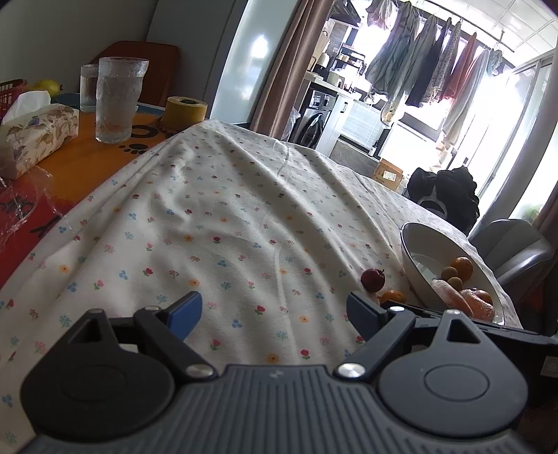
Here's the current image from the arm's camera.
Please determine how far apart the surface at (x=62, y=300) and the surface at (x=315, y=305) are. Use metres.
0.190 m.
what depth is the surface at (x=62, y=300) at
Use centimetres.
11.4 cm.
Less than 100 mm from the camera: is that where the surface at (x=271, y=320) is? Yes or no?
No.
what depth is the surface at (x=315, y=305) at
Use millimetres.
210 mm.
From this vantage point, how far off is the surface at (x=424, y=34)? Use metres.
1.380 m.
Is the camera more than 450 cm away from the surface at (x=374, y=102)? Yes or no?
No.
